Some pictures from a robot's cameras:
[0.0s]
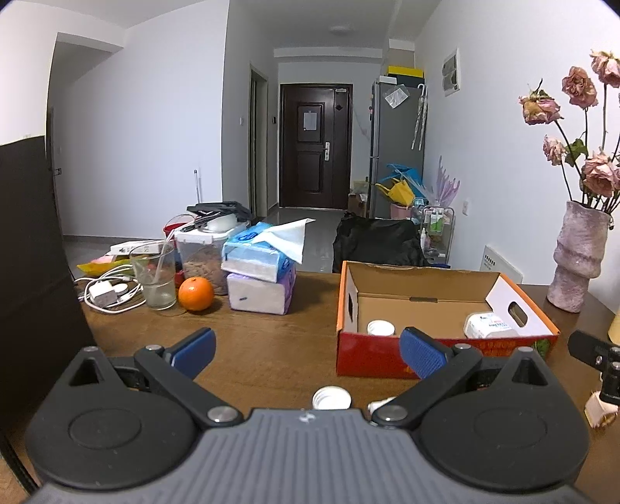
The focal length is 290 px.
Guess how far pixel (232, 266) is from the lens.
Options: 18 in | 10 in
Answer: 18 in
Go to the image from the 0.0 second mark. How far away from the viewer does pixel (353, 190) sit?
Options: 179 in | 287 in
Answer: 179 in
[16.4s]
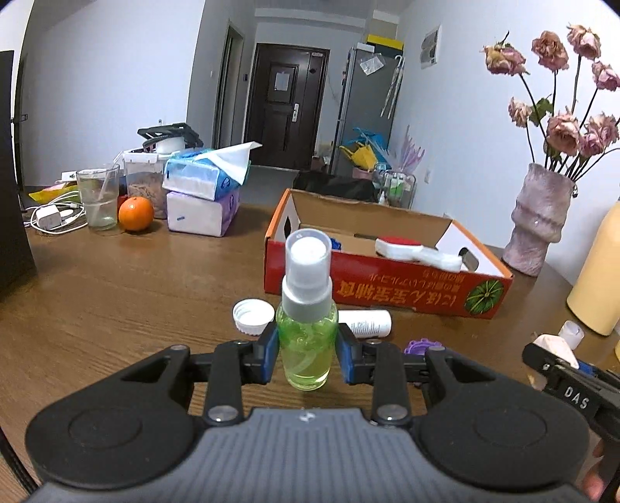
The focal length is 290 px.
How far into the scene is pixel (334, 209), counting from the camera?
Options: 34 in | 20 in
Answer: 20 in
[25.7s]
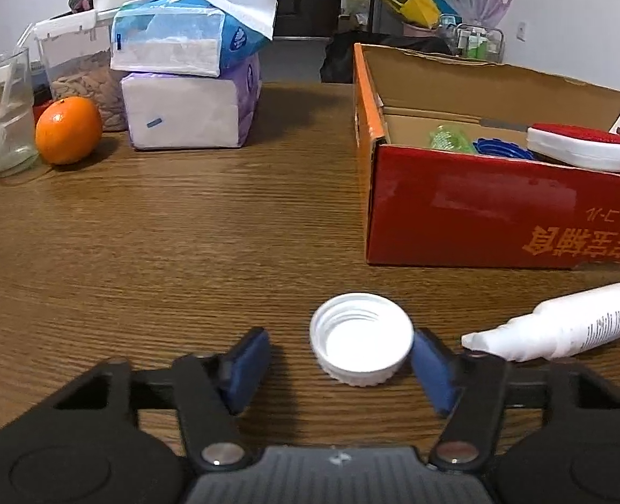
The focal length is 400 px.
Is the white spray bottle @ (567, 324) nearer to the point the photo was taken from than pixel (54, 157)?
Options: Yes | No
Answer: Yes
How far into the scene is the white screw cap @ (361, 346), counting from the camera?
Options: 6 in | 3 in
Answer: 6 in
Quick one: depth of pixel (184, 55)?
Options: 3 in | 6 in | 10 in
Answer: 10 in
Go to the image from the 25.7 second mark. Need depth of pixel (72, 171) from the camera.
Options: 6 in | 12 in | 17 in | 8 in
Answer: 12 in
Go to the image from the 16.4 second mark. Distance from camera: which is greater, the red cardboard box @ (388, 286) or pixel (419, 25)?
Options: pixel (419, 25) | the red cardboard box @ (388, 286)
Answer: pixel (419, 25)
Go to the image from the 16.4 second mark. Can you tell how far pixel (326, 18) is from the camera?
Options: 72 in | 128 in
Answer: 128 in
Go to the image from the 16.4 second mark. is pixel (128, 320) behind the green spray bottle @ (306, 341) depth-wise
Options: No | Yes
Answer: Yes
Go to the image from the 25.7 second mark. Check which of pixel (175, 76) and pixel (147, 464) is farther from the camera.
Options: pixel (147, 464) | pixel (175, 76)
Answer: pixel (175, 76)
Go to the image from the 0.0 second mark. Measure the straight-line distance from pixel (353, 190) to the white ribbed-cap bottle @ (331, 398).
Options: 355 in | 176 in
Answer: 176 in
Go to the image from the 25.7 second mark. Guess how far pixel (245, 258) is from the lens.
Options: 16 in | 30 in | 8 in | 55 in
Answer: 8 in
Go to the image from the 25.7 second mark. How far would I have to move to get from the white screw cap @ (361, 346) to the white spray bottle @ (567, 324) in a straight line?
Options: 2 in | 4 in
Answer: 4 in
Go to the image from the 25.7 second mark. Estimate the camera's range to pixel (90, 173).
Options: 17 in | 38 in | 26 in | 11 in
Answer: 11 in
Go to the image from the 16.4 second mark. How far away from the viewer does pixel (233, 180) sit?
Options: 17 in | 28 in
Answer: 17 in
